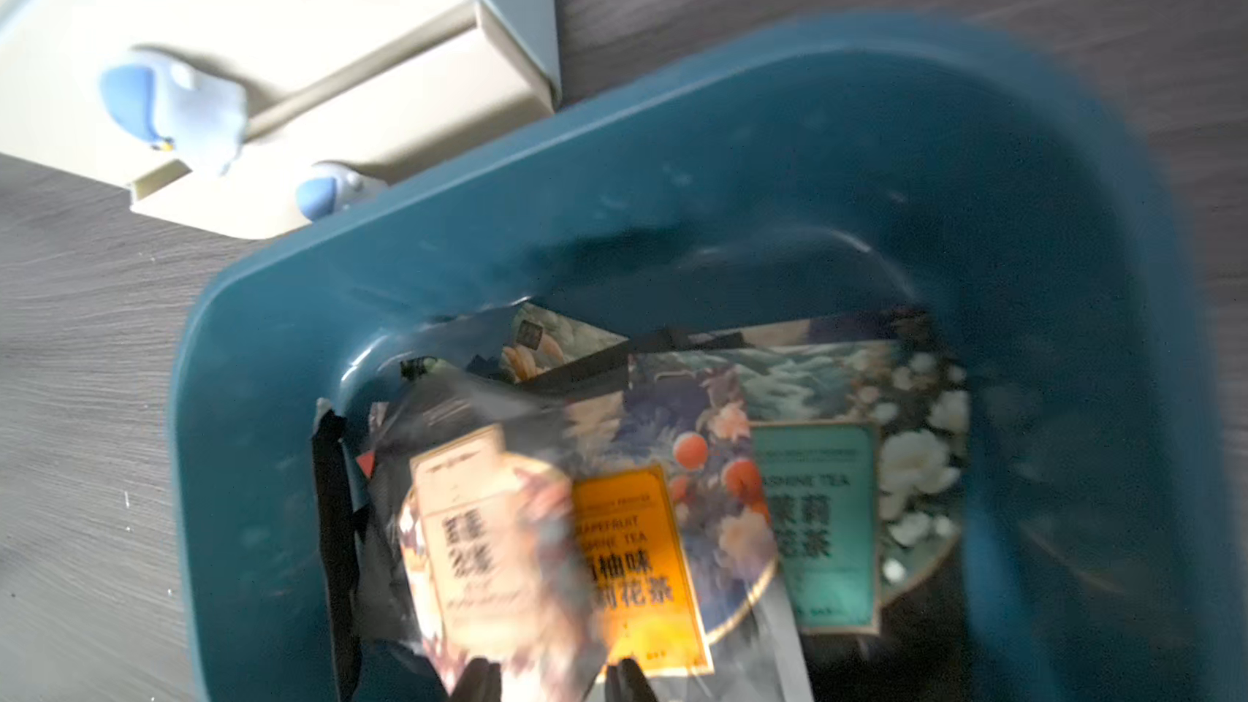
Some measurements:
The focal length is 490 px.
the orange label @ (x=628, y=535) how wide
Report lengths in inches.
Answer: 0.9 in.
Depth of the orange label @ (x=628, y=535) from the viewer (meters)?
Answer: 0.120 m.
